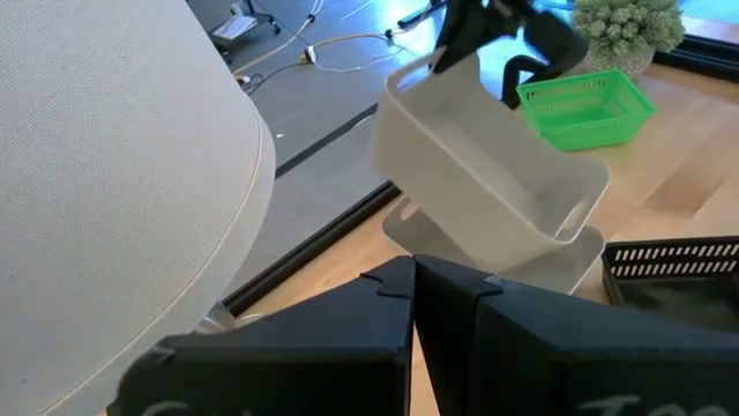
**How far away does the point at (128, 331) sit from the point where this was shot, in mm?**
approximately 128 mm

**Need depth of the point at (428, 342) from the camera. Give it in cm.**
approximately 8.0 cm

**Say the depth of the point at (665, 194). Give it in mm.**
approximately 450 mm

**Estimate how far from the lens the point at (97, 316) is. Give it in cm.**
approximately 11.9 cm

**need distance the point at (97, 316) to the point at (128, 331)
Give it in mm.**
approximately 12 mm

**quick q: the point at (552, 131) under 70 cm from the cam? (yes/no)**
yes

